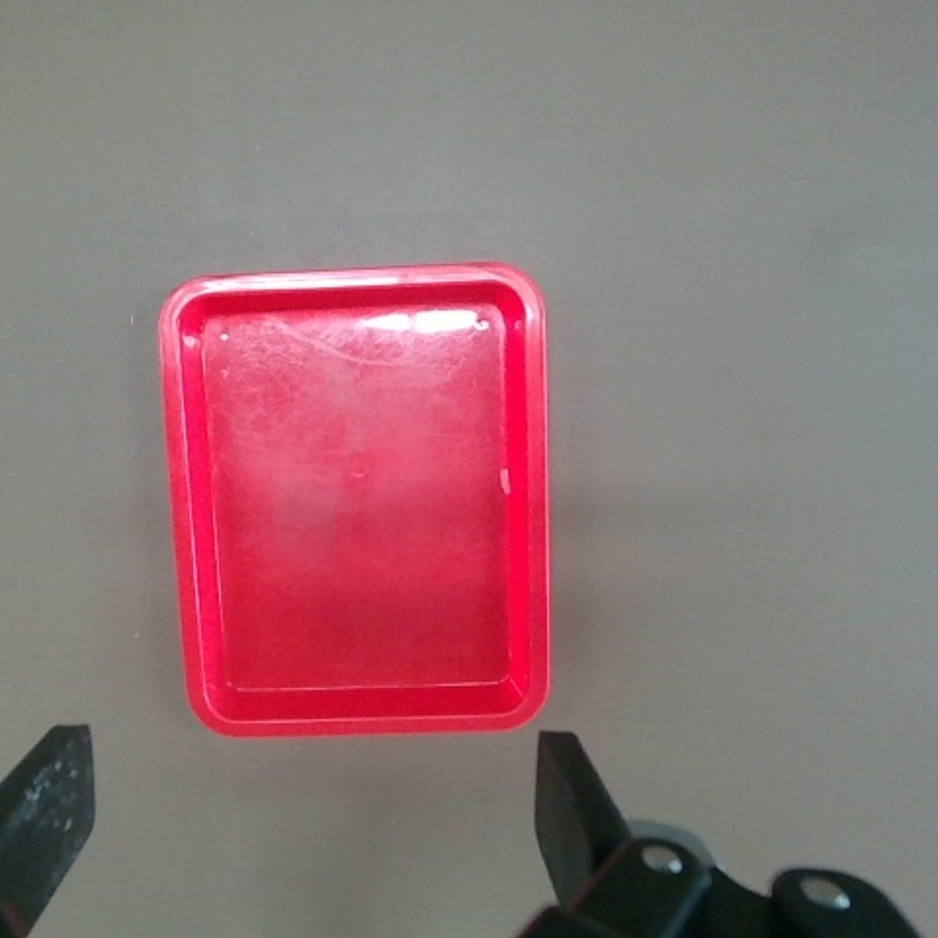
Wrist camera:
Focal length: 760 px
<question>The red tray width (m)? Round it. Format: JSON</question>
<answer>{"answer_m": 0.27}</answer>
